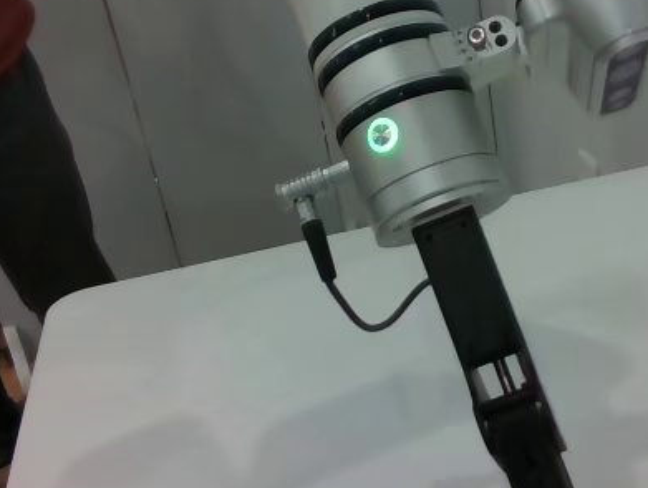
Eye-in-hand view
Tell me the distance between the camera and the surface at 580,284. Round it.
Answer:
approximately 64cm
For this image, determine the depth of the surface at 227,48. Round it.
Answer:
approximately 170cm
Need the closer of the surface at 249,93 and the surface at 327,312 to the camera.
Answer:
the surface at 327,312
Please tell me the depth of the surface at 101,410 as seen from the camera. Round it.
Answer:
approximately 59cm
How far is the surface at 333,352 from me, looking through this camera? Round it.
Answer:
approximately 61cm
